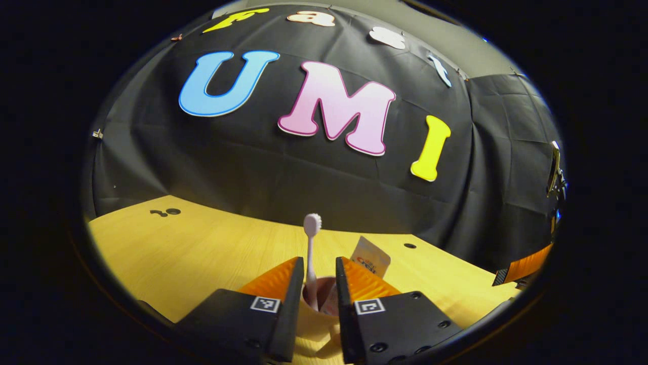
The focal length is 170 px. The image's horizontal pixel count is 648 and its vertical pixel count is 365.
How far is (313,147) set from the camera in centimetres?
45.3

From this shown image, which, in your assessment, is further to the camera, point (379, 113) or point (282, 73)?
point (379, 113)

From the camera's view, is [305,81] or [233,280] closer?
[233,280]

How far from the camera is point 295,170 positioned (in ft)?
1.519

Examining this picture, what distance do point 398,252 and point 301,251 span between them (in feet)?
0.952

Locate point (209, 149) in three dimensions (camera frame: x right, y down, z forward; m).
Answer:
(-0.343, -0.124, 0.387)

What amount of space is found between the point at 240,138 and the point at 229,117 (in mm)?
84

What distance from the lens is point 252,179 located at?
0.445 metres

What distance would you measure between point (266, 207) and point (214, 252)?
9.93 inches

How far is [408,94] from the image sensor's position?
1.541 feet

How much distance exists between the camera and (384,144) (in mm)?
498

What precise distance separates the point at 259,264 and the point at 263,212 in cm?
24.8

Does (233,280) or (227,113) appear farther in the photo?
(227,113)

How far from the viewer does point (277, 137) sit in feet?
1.390

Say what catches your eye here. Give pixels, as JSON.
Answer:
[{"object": "cup", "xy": [318, 304]}, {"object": "toothpaste", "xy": [371, 257]}, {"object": "toothbrush", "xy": [310, 253]}]

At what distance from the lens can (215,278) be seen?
0.176 m

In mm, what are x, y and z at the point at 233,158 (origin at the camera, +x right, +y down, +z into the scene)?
(-262, -89, 414)

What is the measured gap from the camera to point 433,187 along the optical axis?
0.591 m
